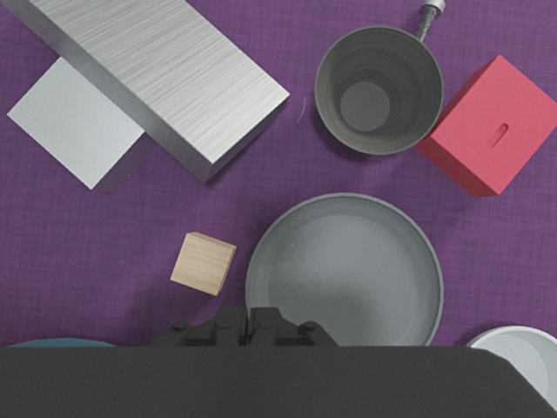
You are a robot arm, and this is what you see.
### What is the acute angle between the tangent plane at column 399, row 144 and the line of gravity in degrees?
26°.

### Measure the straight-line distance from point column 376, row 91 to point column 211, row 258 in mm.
166 millimeters.

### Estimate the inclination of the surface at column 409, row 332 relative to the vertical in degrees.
67°.

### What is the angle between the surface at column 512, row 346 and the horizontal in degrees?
0°.

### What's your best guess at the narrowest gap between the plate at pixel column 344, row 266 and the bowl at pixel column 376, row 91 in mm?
33 millimeters.

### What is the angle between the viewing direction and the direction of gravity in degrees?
2°.

